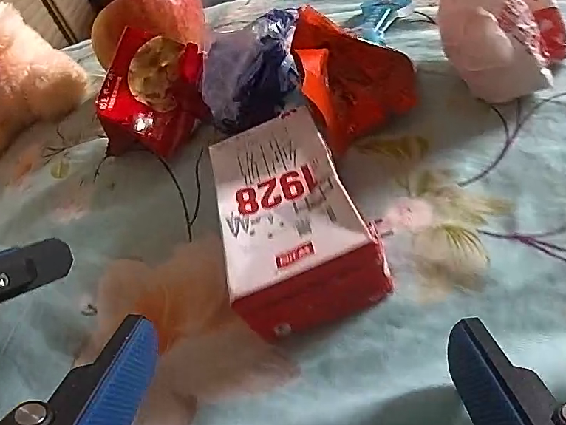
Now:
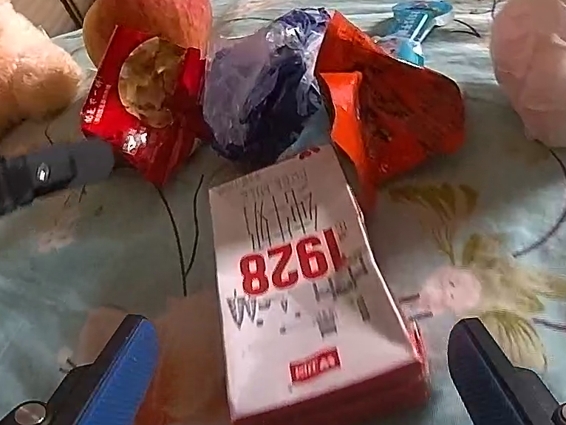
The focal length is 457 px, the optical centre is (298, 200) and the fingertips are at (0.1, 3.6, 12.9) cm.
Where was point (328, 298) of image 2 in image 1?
[304, 210]
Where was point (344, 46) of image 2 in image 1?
[313, 30]
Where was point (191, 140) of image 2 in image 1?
[192, 120]
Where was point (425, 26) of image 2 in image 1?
[388, 18]
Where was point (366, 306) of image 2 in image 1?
[333, 211]
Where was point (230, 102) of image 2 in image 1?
[223, 85]
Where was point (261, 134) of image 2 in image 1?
[251, 109]
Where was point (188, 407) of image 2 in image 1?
[195, 324]
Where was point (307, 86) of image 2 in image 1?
[287, 69]
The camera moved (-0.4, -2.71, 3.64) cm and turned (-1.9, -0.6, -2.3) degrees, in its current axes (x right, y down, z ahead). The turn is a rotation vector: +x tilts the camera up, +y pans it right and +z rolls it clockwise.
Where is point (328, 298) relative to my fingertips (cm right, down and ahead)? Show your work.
In image 1: (304, 210)
Lens distortion: small
Without the rotation = (304, 210) rotated by (1.9, 0.6, 2.3) degrees = (309, 195)
Disparity in y = 195 - 298 = -103 px
Pixels from centre = 195 - 200 = -5 px
Depth = (focal length * move down - pixels from centre * move ahead) / disparity = (457 * (-2.71) - (-5) * 3.64) / (-103) = (-1238.47 - (-18.2)) / (-103) = -1220.27 / (-103) = 11.8 cm
Right of the camera = (x - centre x) * depth / focal length = (328 - 298) * 11.8 / 457 = 0.8 cm
Down from the camera = (y - centre y) * depth / focal length = (298 - 200) * 11.8 / 457 = 2.5 cm
Offset = (right, down, depth) - fingertips = (0.8, 2.5, 11.8) - (0.1, 3.6, 12.9) = (0.7, -1.1, -1.1) cm
Is that point where the fingertips would close? maybe
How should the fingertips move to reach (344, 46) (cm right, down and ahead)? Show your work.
In image 1: (313, 30)
Lens distortion: too large to triangulate
Estimated depth ≈ 15.2 cm
Right of the camera ≈ 1.6 cm
Down from the camera ≈ -5.3 cm
Offset = (right, down, depth) - fingertips = (1.6, -5.3, 15.2) - (0.1, 3.6, 12.9) = (1.5, -8.9, 2.3) cm
Is that point where the fingertips would close? no
